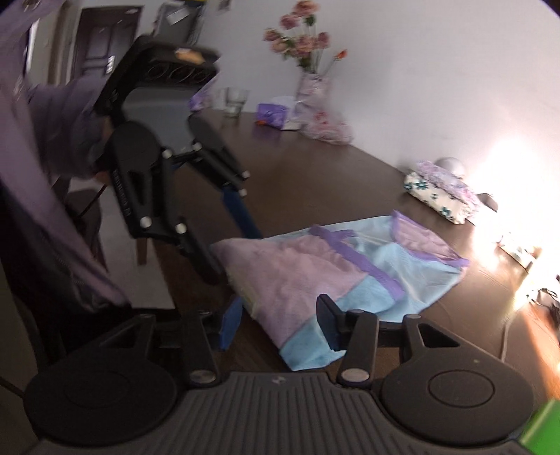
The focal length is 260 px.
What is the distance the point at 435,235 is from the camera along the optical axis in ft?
1.331

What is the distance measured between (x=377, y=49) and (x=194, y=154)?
95.1 centimetres

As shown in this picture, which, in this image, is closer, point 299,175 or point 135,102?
point 135,102

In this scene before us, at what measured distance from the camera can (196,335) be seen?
76mm

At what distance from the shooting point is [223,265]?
0.703 feet

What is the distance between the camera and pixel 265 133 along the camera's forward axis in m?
0.757

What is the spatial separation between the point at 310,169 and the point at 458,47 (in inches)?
27.06

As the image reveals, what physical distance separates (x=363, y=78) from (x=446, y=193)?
0.626m

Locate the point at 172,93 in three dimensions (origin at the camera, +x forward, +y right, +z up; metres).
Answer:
(0.191, -0.096, 0.128)

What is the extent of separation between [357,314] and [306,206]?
0.296 meters

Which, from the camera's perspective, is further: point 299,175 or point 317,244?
point 299,175

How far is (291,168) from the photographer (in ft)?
1.682

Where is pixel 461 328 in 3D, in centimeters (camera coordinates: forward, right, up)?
(23.0, 20.3, -10.1)

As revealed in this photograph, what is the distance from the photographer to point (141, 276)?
111.5cm

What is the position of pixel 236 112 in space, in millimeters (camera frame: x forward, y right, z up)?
(881, -163, 466)

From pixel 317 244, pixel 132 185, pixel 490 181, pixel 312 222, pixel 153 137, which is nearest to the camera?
pixel 132 185

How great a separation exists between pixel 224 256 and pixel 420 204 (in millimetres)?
520

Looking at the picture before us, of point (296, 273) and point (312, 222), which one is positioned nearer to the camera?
point (296, 273)

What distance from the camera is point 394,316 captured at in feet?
0.699

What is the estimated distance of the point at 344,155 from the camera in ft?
2.453

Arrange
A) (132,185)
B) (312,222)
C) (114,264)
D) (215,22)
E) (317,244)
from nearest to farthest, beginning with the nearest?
(132,185) < (317,244) < (312,222) < (114,264) < (215,22)

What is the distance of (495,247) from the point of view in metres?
0.482

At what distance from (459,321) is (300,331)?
0.688ft
